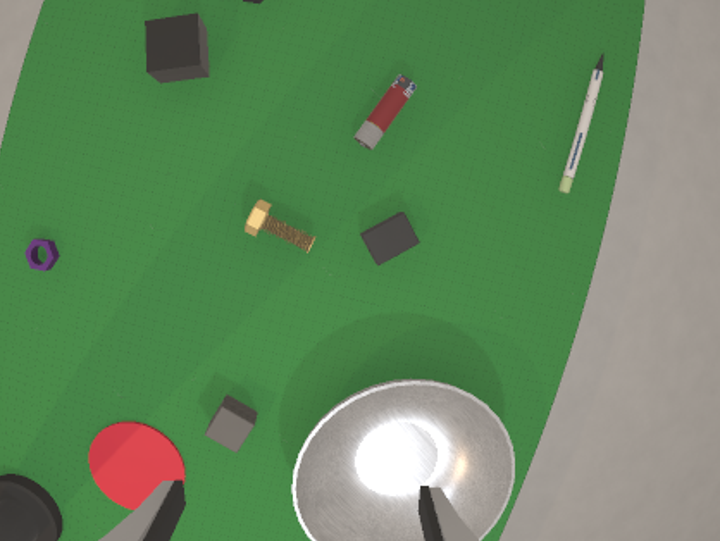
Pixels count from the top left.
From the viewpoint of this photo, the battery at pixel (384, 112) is 0.428 m away.
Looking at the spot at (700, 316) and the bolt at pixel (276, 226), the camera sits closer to the bolt at pixel (276, 226).
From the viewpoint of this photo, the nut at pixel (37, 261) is 0.425 m away.
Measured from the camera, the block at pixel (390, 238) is 0.438 m away.
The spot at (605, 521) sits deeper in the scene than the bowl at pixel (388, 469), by 0.800 m.
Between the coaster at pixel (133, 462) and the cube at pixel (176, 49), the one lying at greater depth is the coaster.
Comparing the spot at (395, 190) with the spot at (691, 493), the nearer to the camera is the spot at (395, 190).
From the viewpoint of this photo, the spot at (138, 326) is 0.447 m away.
